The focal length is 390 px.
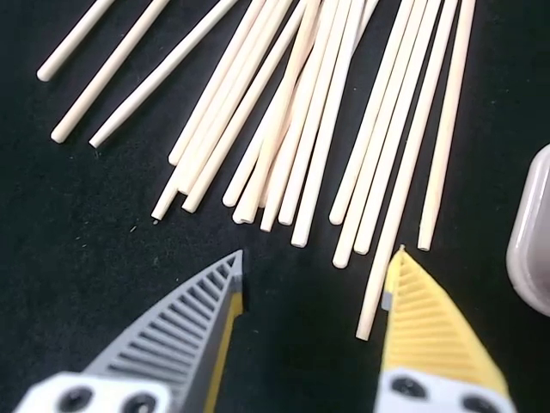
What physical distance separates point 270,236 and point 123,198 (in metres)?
0.069

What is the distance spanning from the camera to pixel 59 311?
163mm

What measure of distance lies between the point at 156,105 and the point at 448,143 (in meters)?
0.138

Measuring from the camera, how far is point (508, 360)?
0.149 meters

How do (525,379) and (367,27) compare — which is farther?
(367,27)

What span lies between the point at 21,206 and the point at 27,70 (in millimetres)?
71

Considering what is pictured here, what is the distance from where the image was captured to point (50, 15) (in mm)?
204

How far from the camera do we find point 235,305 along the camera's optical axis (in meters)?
0.123

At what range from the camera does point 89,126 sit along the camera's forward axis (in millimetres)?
187

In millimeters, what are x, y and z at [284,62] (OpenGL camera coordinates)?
(5, 70, -190)

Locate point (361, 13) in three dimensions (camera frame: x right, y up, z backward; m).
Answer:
(0.043, 0.096, -0.193)

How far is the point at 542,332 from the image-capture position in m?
0.151

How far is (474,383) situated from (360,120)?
0.131 metres

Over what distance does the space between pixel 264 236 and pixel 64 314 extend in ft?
0.292

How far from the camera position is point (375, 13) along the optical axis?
19.6cm

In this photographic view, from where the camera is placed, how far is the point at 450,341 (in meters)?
0.086

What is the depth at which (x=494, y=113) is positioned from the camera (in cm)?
18.0

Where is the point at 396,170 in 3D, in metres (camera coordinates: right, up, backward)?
(0.055, 0.016, -0.175)

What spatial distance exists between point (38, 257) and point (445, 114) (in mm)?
193
